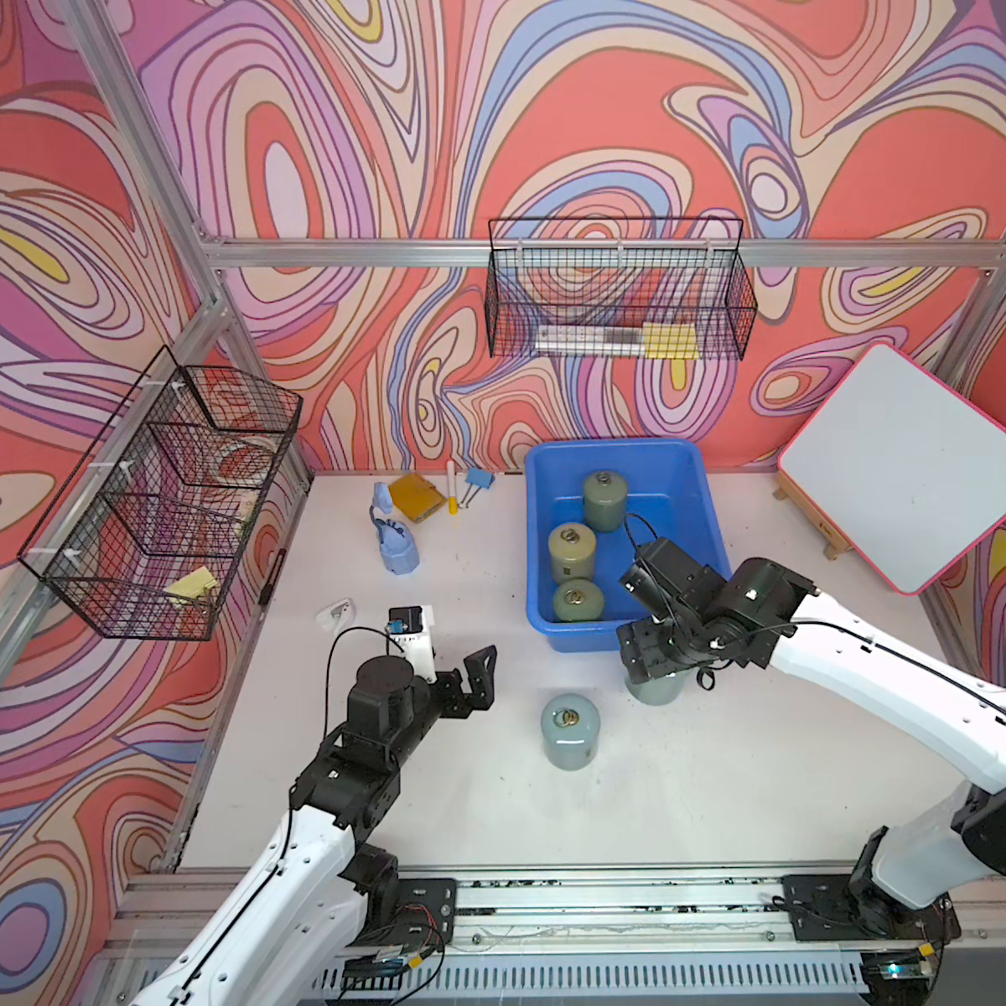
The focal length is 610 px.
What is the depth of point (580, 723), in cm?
81.6
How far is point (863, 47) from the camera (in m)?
0.749
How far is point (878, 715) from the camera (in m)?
0.480
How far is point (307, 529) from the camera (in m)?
1.185
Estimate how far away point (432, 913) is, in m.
0.741
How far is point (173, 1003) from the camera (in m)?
0.425
